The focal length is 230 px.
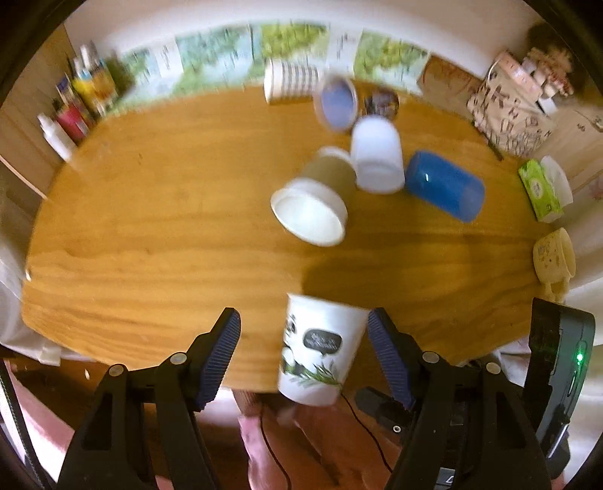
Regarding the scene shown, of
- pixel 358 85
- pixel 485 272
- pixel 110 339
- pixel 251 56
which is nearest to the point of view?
pixel 110 339

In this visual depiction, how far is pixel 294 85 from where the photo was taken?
0.900 feet

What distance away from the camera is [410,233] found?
0.258m

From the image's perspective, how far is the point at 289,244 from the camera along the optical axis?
0.793ft

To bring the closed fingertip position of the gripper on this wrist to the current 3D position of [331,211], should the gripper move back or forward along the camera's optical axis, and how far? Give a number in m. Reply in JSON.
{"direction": "forward", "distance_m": 0.056}

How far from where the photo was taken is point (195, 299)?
21.6 centimetres

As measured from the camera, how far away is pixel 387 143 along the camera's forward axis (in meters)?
0.231

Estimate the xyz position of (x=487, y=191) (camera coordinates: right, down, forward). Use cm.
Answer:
(32.9, -10.8, 30.2)

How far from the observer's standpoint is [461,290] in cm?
24.3

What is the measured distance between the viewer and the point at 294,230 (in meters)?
0.240

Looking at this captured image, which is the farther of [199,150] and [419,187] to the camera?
[199,150]

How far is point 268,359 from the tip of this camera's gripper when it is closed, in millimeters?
107

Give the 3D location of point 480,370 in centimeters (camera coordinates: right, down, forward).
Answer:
(6.8, 4.5, 6.0)

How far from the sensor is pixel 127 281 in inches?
8.38

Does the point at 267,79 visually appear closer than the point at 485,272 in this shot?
No

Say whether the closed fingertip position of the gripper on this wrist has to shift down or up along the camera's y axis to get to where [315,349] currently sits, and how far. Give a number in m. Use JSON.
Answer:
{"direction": "down", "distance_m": 0.035}

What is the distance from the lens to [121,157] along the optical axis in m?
0.263

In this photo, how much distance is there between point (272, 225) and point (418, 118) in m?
0.340

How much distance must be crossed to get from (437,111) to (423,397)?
513 mm

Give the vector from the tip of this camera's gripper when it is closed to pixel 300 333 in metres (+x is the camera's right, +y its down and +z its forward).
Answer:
(-0.001, 0.023, 0.029)

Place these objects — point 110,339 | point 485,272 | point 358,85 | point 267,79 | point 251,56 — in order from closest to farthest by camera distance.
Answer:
point 110,339
point 358,85
point 485,272
point 267,79
point 251,56

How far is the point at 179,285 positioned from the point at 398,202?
275 mm

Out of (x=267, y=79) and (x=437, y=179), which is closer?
(x=437, y=179)

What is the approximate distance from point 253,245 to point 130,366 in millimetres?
204

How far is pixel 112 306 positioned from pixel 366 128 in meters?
0.372

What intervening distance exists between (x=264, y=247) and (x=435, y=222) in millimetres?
220

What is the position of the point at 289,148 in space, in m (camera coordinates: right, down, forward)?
(-0.016, -0.135, 0.281)
